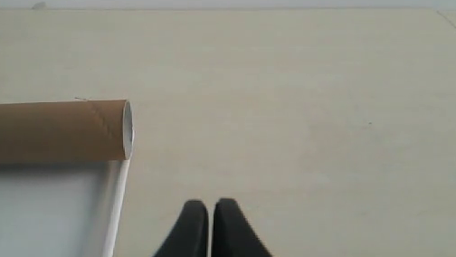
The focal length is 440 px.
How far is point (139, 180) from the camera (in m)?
0.38
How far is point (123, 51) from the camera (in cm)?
56.0
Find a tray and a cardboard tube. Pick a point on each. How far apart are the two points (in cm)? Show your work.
Tray: pixel (22, 235), depth ≈ 32.9 cm
Cardboard tube: pixel (76, 131), depth ≈ 34.5 cm
Gap across the image ≈ 8.3 cm
Depth gap = 34.5 - 32.9 = 1.6 cm
Straight-line distance = √(gap across the image² + depth gap²) = √(8.3² + 1.6²) = 8.5 cm
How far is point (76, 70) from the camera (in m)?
0.52
